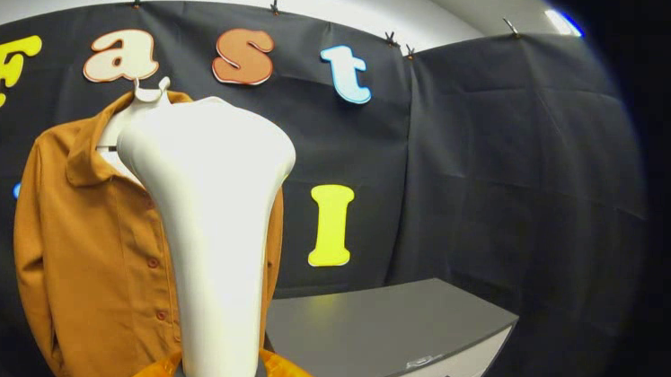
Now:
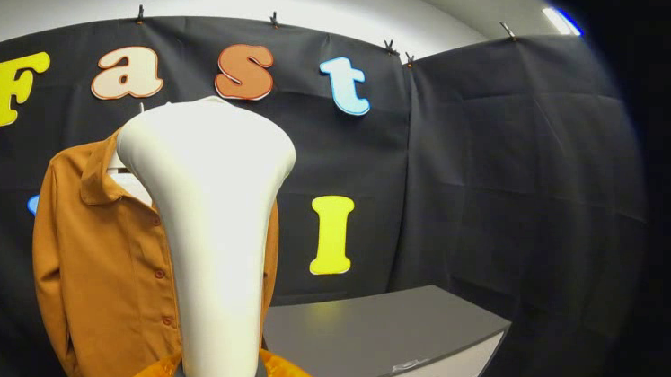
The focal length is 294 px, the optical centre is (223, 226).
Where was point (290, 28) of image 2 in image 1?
[291, 15]
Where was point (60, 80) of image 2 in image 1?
[51, 63]
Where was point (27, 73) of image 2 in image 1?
[17, 56]
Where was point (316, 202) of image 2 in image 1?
[316, 191]
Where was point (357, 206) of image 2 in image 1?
[357, 195]
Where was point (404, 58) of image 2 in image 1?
[405, 50]
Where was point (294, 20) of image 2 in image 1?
[294, 8]
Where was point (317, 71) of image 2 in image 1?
[318, 58]
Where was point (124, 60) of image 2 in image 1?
[118, 43]
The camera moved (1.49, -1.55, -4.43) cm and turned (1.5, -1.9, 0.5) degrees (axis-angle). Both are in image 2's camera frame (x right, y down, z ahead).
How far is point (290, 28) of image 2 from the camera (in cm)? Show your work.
Match in image 1: (291, 15)
Lens distortion: too large to triangulate
Depth by eye: about 86.1 cm
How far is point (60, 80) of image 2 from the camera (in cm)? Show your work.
Match in image 1: (51, 63)
Lens distortion: too large to triangulate
Depth by eye: about 74.3 cm
